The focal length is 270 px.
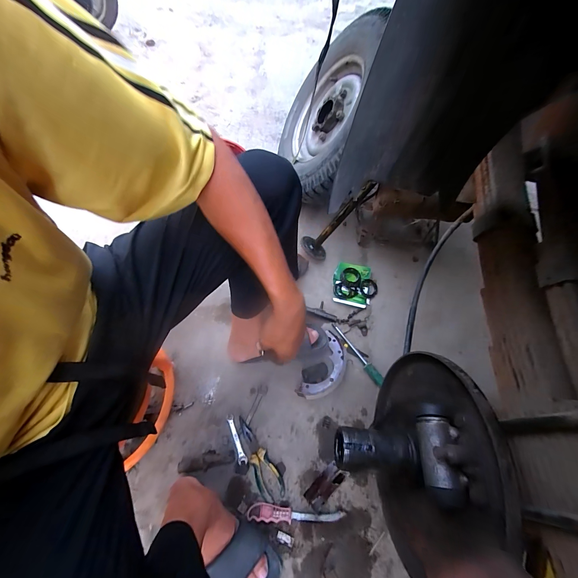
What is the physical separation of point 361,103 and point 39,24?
0.772ft

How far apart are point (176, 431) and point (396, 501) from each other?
537 mm

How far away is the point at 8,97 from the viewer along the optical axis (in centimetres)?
16.9

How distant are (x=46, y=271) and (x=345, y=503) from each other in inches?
28.29

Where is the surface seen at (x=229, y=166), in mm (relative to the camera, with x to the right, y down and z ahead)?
(-71, -146, 319)

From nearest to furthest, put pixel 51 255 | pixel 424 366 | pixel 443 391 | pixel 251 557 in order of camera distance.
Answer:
1. pixel 51 255
2. pixel 443 391
3. pixel 424 366
4. pixel 251 557

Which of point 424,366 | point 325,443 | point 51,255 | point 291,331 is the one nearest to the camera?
point 51,255

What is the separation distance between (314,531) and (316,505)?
4.8 centimetres

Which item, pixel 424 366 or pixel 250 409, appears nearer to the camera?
pixel 424 366

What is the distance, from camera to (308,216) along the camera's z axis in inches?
40.44

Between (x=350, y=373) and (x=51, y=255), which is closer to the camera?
(x=51, y=255)

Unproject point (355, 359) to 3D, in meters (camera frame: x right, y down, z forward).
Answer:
(0.192, 0.205, 0.776)

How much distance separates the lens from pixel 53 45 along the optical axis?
17.1 cm

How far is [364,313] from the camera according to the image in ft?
2.78

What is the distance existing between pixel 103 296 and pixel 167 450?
17.82 inches

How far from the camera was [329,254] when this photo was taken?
956 mm

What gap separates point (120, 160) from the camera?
0.761ft

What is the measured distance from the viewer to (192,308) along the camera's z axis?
1.667 feet

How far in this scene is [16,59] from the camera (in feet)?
0.53

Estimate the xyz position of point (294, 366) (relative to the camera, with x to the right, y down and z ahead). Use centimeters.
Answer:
(1.5, 21.6, 75.1)

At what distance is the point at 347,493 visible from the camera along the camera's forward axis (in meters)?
0.62

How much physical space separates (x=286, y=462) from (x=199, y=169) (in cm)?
65.5

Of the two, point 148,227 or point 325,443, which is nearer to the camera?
point 148,227
